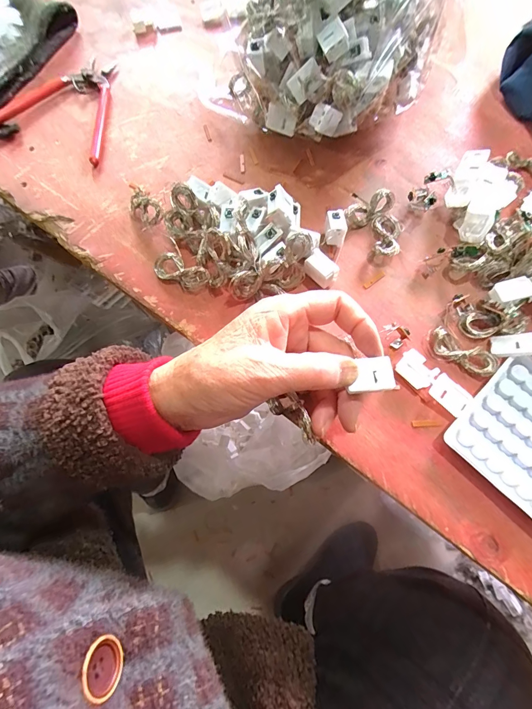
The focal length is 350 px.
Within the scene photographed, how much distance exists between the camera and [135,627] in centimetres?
17.9

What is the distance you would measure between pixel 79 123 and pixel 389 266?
0.345 metres

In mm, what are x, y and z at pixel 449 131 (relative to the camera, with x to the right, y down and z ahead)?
(187, -228, 356)

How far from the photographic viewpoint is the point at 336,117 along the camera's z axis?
297 millimetres

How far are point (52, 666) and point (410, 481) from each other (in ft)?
0.691

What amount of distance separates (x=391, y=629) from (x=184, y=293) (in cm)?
30.8

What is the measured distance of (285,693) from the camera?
0.863 ft

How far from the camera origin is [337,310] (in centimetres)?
21.1

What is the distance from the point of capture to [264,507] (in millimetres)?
716

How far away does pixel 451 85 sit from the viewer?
37.8 centimetres

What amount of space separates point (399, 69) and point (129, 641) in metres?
0.439

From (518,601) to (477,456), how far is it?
0.541 m

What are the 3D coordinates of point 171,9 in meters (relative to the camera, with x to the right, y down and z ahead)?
(-0.120, -0.441, 0.446)

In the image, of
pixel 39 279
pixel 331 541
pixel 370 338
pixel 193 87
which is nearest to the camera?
pixel 370 338

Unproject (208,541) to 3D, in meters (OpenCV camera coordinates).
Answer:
(-0.114, 0.371, 0.693)

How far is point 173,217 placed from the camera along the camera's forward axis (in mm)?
298

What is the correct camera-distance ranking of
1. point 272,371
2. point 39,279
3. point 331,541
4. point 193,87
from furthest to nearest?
point 39,279
point 331,541
point 193,87
point 272,371

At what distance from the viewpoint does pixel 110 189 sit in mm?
327

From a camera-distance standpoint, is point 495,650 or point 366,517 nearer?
point 495,650

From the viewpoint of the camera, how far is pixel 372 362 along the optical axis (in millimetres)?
203

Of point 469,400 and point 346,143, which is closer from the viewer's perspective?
point 469,400

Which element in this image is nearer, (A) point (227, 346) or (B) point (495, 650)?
(A) point (227, 346)

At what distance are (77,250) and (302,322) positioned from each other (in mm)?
218
